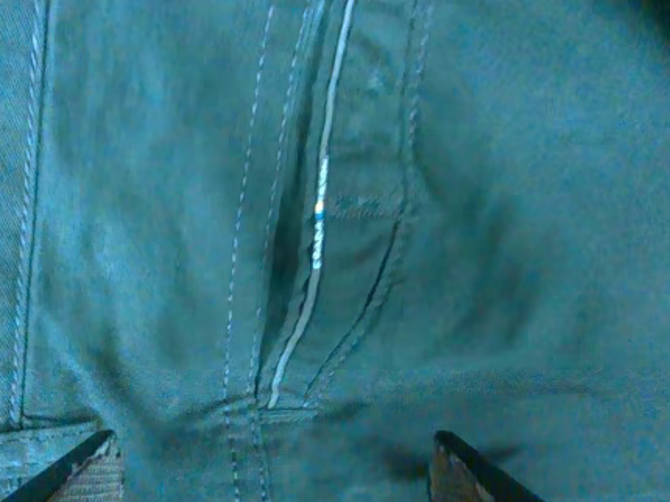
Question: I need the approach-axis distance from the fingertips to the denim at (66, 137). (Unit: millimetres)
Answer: I'd say 56 millimetres.

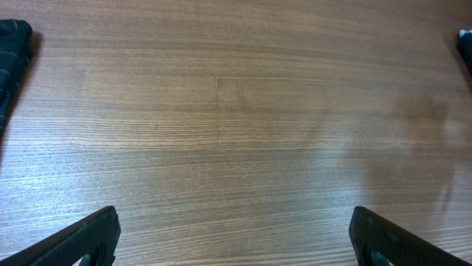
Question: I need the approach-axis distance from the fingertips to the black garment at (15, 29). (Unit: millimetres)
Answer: I'd say 220 millimetres.

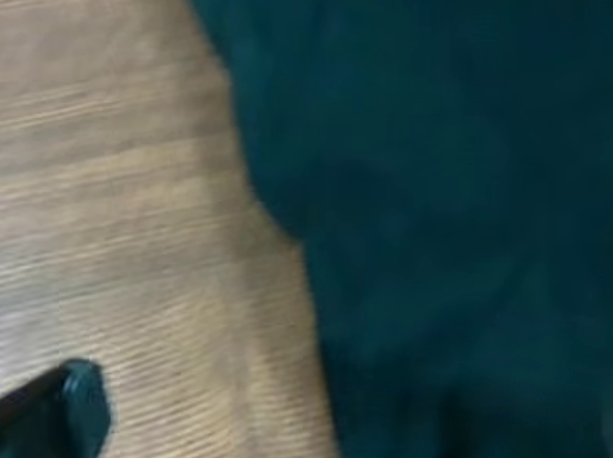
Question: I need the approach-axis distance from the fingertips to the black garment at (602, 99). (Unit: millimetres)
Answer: I'd say 123 millimetres.

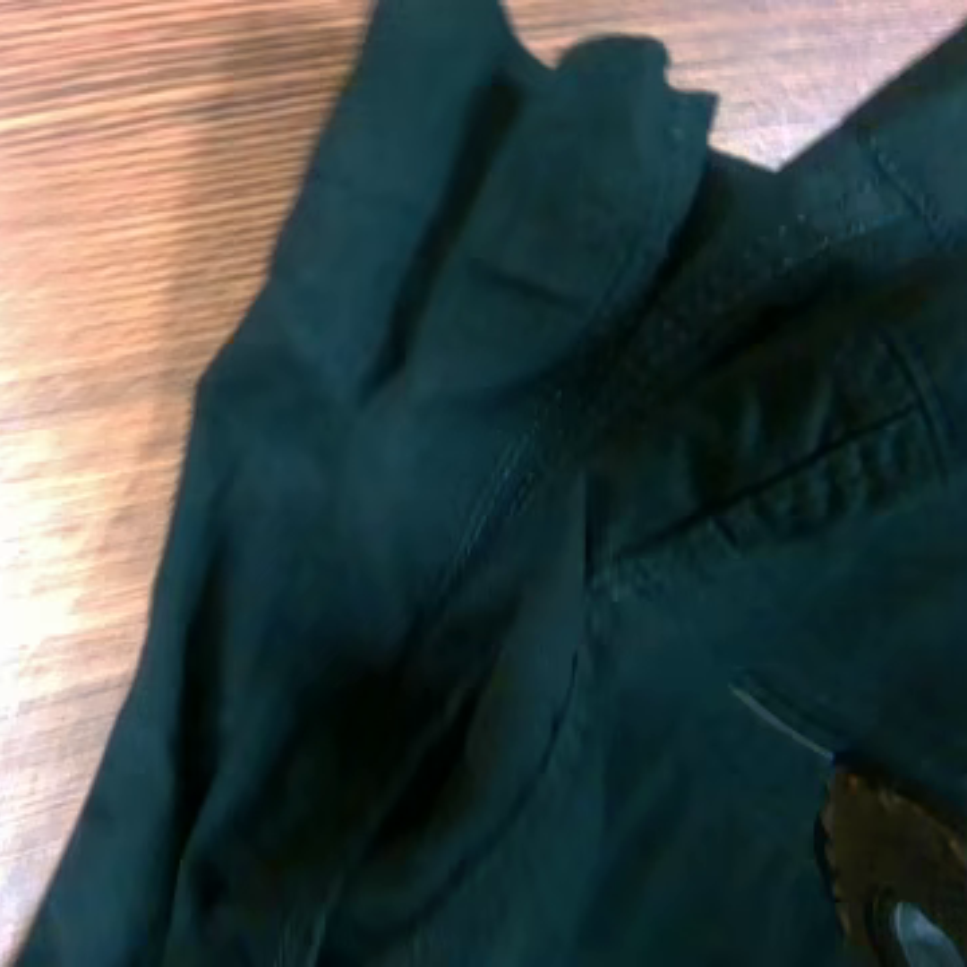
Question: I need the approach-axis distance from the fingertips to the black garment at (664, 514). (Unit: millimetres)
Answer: I'd say 87 millimetres.

